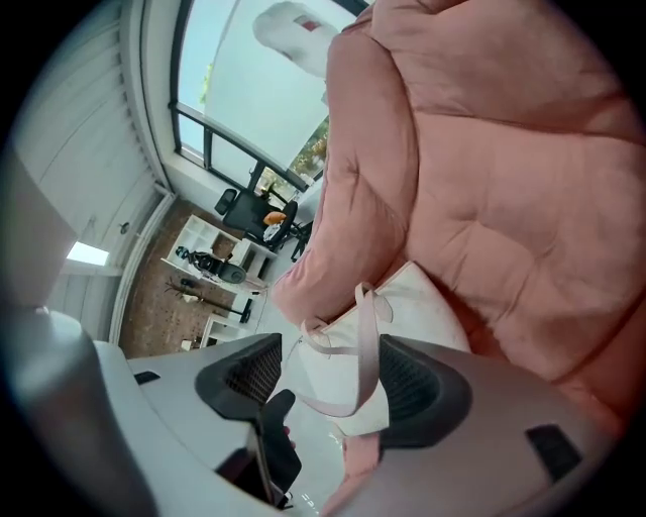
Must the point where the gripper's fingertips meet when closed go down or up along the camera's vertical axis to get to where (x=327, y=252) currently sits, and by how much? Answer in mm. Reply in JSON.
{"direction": "up", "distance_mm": 75}

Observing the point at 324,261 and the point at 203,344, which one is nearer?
the point at 324,261

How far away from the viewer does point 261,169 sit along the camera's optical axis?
1854 millimetres

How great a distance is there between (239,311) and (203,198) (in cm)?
244.5

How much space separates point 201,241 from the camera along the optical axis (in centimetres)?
261.5

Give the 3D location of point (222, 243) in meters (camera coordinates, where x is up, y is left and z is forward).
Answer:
(0.413, 2.249, 2.925)

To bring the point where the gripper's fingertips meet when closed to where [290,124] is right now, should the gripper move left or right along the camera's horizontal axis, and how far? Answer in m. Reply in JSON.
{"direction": "left", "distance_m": 0.365}

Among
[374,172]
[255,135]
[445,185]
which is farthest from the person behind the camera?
[255,135]

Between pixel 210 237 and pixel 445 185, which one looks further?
pixel 210 237

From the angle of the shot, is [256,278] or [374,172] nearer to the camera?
[374,172]

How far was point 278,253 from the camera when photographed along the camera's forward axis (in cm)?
310.8

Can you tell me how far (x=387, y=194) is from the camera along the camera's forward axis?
0.270 metres

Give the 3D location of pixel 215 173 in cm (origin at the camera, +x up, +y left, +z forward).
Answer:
(149.6, 185.5, 201.0)

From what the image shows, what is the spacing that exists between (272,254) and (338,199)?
319.3 centimetres

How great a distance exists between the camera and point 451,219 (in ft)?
0.675

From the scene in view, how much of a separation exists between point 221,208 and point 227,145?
877mm

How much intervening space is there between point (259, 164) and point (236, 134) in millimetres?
481

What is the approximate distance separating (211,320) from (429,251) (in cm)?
353.6

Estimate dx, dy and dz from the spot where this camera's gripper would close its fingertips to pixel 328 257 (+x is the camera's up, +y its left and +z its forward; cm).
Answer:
(6.4, -1.0, 22.7)

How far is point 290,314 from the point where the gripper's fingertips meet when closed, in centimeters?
33.1

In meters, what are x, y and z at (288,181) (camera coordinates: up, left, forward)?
(1.078, 0.512, 1.852)

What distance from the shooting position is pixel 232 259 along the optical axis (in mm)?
2704

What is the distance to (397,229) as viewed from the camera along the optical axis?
29.8 centimetres

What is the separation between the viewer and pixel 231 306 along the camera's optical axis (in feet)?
9.826

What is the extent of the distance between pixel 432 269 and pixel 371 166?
0.752 feet

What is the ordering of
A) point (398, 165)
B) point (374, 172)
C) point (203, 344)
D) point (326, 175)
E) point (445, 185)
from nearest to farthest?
point (445, 185) → point (398, 165) → point (374, 172) → point (326, 175) → point (203, 344)

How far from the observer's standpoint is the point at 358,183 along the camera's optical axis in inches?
11.05
